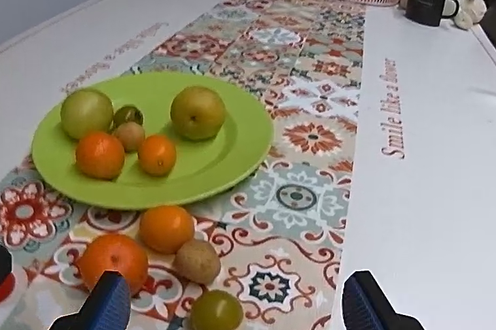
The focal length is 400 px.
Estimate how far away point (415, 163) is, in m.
0.363
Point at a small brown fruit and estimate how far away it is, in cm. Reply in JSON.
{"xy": [195, 260], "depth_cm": 23.7}
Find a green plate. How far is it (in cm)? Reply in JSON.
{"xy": [210, 165], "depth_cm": 33.2}
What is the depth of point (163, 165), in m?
0.306
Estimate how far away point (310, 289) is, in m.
0.250
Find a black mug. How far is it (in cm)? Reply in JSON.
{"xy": [425, 6], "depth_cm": 74.7}
